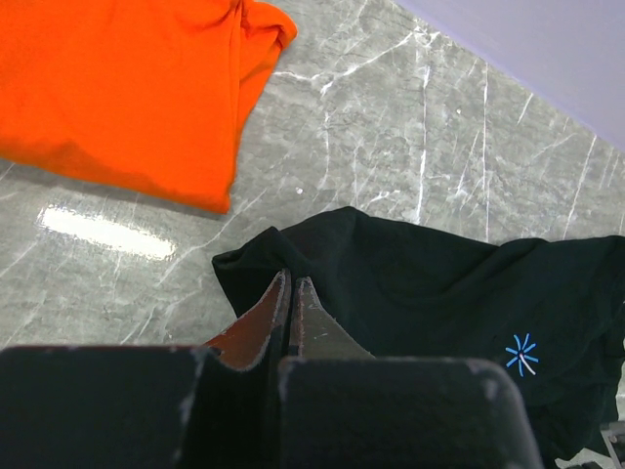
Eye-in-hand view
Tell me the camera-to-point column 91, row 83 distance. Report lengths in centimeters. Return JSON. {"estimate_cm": 25.9}
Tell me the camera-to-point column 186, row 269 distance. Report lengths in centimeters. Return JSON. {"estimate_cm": 33.2}
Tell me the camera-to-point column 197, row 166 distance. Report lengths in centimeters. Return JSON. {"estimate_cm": 30.1}
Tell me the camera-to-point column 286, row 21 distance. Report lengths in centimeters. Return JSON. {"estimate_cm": 34.9}
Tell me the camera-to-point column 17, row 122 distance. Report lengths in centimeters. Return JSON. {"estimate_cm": 23.5}
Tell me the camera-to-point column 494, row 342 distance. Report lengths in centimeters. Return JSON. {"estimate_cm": 44.3}
